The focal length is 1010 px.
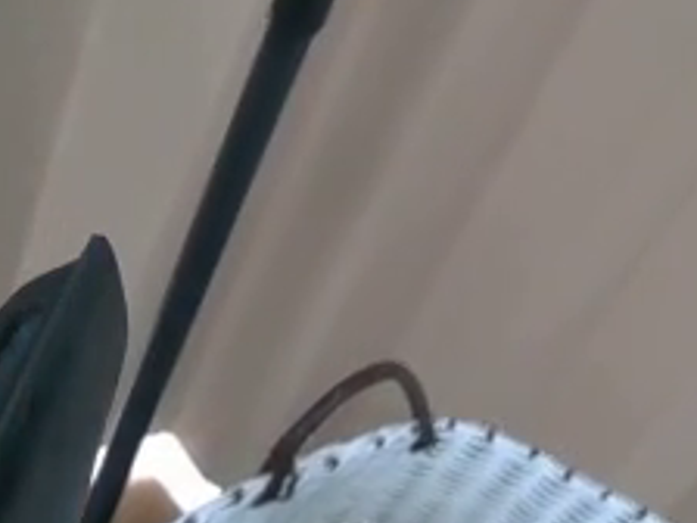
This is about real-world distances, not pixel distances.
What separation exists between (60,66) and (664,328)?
635 millimetres

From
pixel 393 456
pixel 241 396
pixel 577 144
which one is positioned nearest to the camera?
pixel 393 456

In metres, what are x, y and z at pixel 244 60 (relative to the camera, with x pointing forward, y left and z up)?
(0.826, 0.081, 0.158)

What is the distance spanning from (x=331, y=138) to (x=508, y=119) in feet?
0.50

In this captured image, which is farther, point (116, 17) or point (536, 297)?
point (536, 297)

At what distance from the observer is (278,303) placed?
102.3 centimetres

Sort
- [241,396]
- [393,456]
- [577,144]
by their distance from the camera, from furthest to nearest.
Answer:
[241,396] → [577,144] → [393,456]

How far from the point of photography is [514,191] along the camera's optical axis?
92.8cm

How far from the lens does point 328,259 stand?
3.232 feet

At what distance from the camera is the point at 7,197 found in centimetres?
92.1

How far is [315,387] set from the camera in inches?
42.26

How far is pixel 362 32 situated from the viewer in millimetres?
812

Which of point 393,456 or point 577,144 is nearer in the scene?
point 393,456

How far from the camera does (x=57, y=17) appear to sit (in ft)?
2.62

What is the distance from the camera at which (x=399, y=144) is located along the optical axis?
0.89 metres

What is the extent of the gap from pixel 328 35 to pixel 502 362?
0.42m

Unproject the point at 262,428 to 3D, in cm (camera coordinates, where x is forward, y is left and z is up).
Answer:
(111.7, 9.3, -18.4)

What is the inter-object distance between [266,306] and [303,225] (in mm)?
117

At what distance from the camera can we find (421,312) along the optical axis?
3.359 ft

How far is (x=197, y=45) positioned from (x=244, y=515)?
1.242 ft

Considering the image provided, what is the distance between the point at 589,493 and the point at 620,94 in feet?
1.11

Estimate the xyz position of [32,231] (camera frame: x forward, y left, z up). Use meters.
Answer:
(0.947, 0.285, 0.025)

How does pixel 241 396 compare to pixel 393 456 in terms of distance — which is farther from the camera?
pixel 241 396
